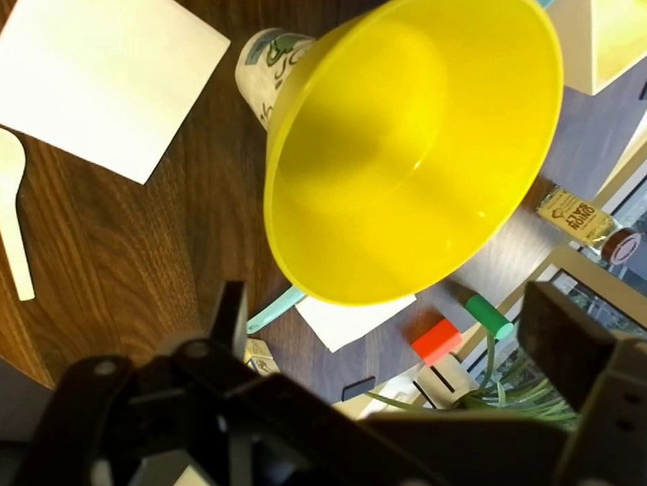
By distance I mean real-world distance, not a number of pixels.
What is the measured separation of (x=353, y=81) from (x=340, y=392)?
1.631 ft

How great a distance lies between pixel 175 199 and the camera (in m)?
0.403

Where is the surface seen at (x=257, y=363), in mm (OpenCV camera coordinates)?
(-69, 126, 528)

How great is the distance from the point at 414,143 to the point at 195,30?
0.165 meters

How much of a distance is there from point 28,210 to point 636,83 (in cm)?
64.5

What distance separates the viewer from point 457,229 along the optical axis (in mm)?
328

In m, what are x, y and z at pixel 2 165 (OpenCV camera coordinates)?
(-0.209, -0.050, 0.319)

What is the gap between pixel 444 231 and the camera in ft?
1.087

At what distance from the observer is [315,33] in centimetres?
38.5

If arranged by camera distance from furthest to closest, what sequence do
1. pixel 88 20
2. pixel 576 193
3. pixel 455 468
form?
1. pixel 576 193
2. pixel 88 20
3. pixel 455 468

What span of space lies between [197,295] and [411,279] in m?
0.230

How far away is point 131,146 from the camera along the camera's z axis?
1.184ft

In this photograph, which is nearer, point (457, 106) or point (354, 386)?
point (457, 106)

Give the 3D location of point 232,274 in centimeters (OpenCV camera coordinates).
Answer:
(-8.7, 3.0, 47.9)

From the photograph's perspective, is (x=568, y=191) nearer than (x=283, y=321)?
No

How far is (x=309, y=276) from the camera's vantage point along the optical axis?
28.5cm

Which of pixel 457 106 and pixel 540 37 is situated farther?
pixel 457 106

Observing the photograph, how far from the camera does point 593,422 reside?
88 mm

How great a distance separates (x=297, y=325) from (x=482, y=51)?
14.60 inches

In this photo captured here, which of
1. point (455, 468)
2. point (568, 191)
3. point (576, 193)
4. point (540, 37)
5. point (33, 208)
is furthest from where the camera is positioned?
point (576, 193)

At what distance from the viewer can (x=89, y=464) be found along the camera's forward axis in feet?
0.259

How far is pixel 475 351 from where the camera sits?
3.537 feet

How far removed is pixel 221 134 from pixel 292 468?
0.341 m
